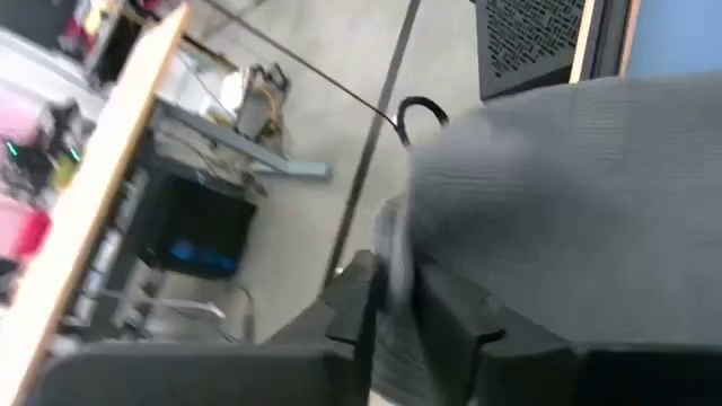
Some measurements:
**Question:** Camera distance of point 342,64?
**Answer:** 7.5 ft

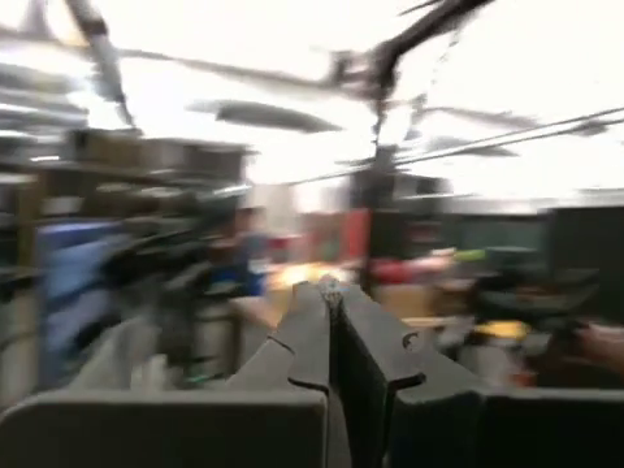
**Question:** Camera distance of point 492,241?
**Answer:** 11.1 ft

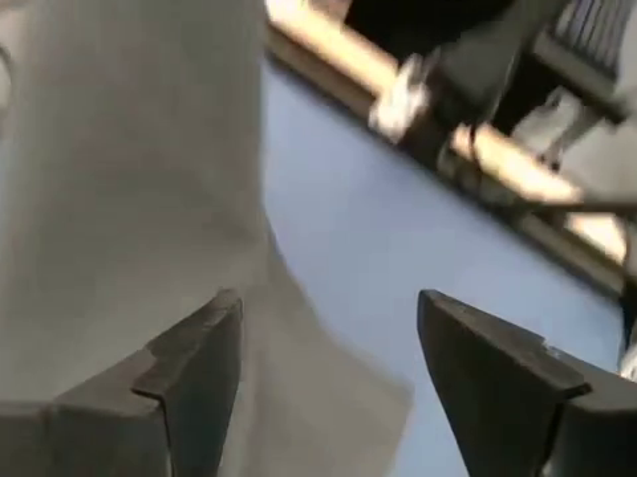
**Question:** Camera distance of point 431,329?
**Answer:** 0.3 ft

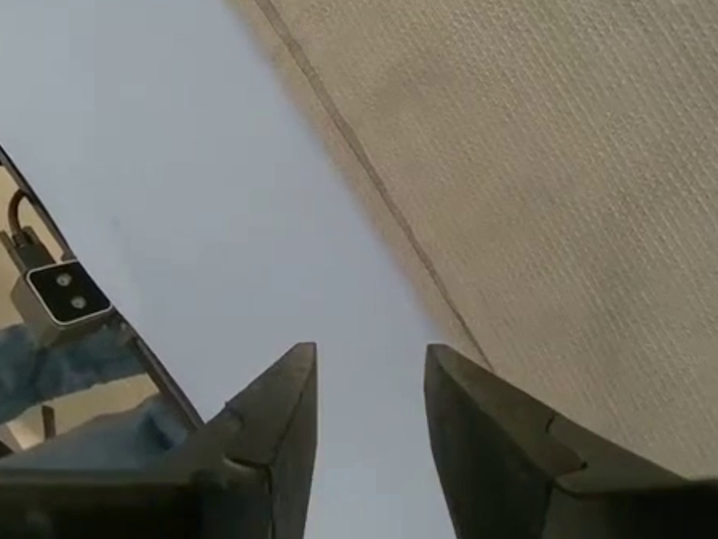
**Question:** Camera distance of point 91,170?
**Answer:** 1.1 ft

